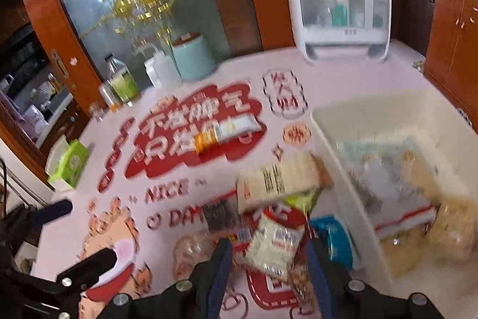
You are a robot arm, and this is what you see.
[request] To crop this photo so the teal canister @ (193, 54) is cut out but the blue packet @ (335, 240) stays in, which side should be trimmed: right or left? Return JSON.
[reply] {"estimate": "left"}
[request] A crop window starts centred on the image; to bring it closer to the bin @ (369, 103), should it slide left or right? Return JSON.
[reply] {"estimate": "right"}
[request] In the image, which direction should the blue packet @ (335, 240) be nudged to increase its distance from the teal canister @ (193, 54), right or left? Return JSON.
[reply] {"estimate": "right"}
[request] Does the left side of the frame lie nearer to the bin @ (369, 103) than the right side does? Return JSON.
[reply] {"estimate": "no"}
